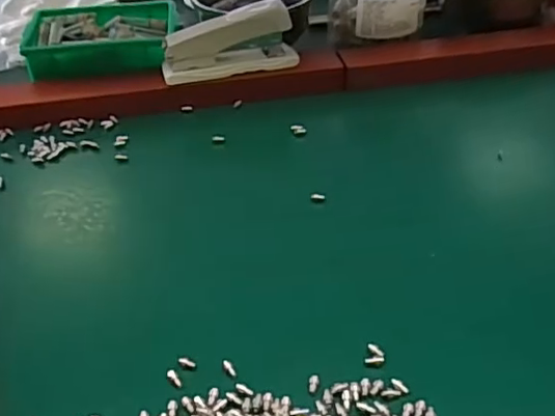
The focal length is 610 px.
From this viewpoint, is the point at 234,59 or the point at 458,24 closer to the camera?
the point at 234,59

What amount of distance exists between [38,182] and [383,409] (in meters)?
0.321

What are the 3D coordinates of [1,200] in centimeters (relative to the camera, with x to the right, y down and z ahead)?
(-21.5, -0.6, 46.1)

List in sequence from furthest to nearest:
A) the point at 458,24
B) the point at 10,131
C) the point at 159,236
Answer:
1. the point at 458,24
2. the point at 10,131
3. the point at 159,236

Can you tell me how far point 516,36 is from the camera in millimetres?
681

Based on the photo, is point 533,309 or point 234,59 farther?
point 234,59

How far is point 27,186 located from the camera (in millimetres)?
476

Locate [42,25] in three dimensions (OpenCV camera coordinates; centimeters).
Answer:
(-23.5, -18.2, 59.0)

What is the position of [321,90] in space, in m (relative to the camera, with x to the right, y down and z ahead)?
(0.042, -0.115, 0.598)

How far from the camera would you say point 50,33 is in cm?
58.2

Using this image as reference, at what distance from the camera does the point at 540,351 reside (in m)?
0.491

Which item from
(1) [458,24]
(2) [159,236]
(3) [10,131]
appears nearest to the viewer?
(2) [159,236]

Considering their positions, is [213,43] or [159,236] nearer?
[159,236]

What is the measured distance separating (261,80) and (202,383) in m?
0.327

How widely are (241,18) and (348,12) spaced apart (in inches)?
5.99

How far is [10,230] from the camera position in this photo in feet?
1.438

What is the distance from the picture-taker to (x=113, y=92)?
22.39 inches

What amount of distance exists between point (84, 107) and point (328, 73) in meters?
0.234

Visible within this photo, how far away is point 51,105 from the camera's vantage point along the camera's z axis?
558 millimetres

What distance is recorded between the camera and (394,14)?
1.961 feet

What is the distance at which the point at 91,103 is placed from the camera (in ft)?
1.839

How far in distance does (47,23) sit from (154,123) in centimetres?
16.9

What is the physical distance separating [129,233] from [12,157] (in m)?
0.133
